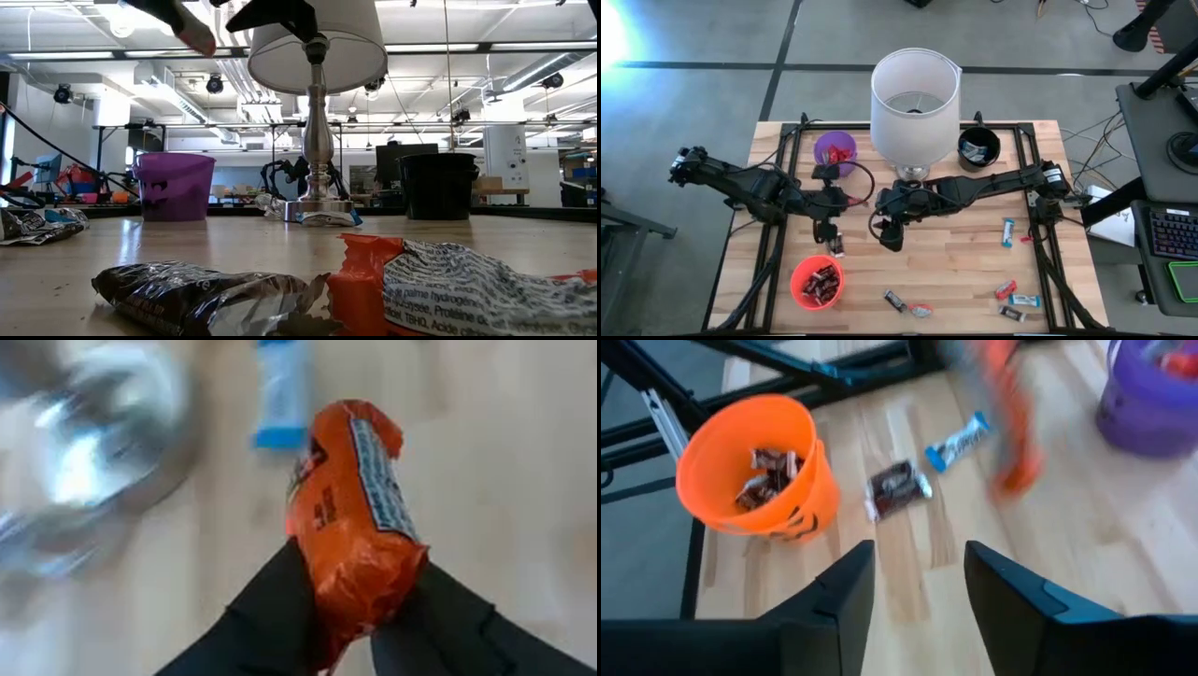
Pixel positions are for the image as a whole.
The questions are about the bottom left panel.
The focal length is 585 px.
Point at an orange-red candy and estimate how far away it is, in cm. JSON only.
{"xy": [355, 521], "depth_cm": 8.4}
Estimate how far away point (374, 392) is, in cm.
38.2
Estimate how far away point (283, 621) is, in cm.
7.2
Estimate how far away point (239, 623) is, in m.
0.071
